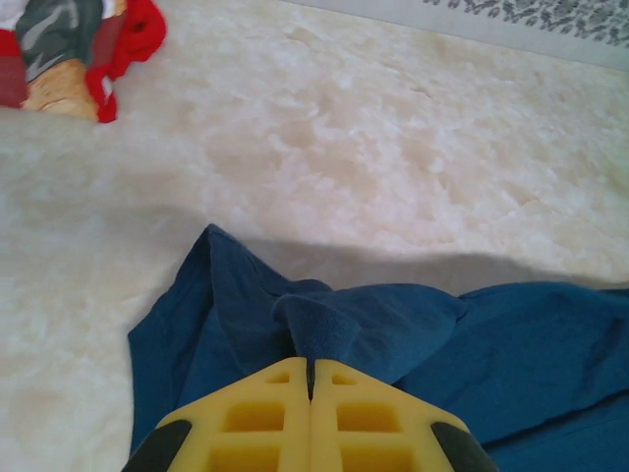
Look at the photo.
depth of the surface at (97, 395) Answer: 25.5 centimetres
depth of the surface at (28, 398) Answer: 24.5 centimetres
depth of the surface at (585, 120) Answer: 52.1 centimetres
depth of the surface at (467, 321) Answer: 33.2 centimetres
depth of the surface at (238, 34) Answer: 42.2 centimetres
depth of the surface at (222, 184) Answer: 34.3 centimetres
